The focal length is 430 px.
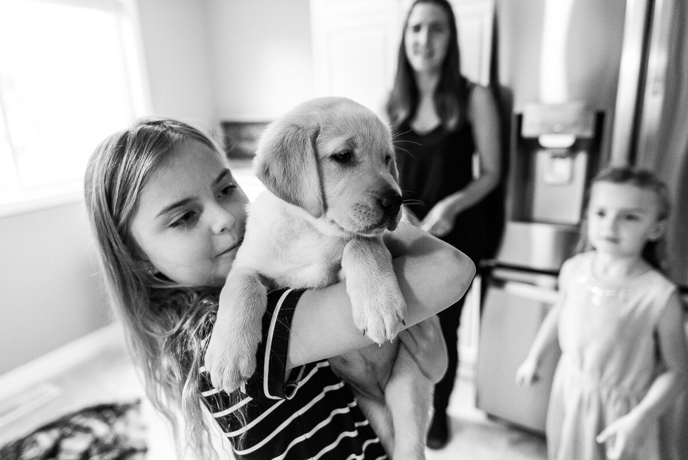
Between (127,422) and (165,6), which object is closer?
(127,422)

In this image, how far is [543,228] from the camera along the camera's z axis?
1.81m

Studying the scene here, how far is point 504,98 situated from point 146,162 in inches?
59.4

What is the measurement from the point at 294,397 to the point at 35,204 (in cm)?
275

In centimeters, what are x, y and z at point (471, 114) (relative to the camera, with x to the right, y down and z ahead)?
(52, -47, 178)

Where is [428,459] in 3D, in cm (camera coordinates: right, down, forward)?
(38, 102, 193)

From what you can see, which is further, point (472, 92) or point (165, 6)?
point (165, 6)

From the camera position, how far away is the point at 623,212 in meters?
1.43

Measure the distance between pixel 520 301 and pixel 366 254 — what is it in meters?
1.38

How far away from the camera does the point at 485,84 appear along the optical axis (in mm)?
1861

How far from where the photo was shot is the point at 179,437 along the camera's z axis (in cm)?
106

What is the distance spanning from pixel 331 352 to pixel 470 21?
165 cm

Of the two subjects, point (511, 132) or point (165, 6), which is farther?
point (165, 6)

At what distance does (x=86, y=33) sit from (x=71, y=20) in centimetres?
11

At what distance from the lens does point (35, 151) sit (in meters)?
3.04

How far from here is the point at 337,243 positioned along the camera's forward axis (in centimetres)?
88

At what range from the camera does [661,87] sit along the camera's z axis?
57.2 inches

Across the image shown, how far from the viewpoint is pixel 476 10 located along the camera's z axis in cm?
181

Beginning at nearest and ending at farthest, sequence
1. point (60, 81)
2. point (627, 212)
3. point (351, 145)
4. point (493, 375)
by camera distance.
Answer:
point (351, 145)
point (627, 212)
point (493, 375)
point (60, 81)

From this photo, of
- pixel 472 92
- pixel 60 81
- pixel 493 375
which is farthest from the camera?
pixel 60 81

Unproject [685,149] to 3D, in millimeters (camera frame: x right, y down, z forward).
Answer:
(1169, -277, 1482)

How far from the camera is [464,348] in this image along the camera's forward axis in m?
2.33

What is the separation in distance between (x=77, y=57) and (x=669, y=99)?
3669 millimetres
